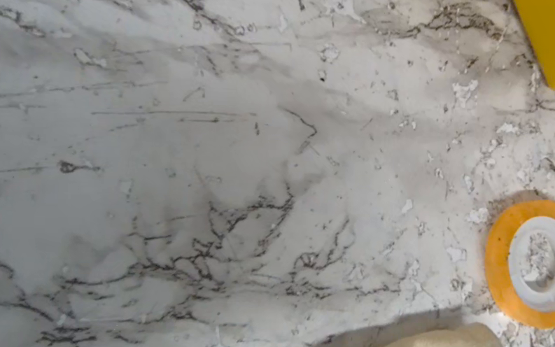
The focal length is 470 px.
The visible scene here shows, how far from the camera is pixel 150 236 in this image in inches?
6.98

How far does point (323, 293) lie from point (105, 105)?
0.102 metres

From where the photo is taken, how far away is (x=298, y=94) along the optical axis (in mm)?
191

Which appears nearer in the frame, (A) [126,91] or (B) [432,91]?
(A) [126,91]

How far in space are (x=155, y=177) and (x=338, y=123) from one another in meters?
0.071

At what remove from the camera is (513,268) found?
0.193 meters

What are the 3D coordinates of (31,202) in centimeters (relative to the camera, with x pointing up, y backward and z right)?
(-0.8, -17.3, -7.6)

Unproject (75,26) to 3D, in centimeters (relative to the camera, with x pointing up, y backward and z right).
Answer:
(4.8, -18.0, -6.7)

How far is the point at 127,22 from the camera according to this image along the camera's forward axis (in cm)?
18.3

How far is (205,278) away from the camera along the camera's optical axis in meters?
0.179

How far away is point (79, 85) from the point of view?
0.585 ft

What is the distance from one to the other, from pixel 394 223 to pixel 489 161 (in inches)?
2.19

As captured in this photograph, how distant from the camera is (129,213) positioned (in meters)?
0.177

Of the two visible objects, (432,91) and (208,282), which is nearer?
(208,282)

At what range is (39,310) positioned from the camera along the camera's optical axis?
171 millimetres

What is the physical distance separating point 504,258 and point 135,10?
17.5cm

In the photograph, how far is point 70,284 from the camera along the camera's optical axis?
0.566ft

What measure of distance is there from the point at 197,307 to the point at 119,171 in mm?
52

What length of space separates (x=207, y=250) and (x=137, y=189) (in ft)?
0.102

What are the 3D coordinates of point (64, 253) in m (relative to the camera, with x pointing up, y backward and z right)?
(-0.024, -0.173, -0.066)
